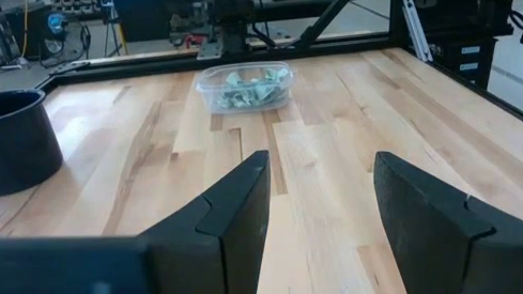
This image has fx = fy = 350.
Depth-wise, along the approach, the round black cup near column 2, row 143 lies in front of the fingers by 0.229m.
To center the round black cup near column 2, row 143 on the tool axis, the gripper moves 0.317m to the left and 0.106m down.
